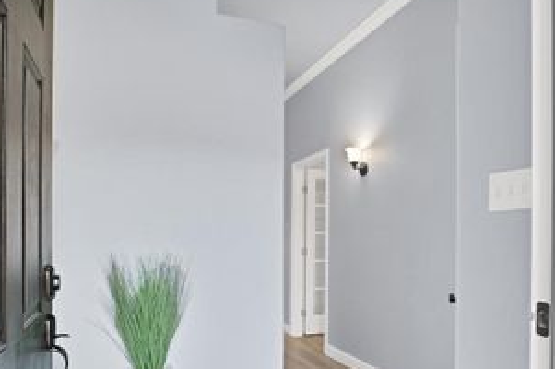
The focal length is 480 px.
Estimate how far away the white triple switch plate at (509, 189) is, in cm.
133.1
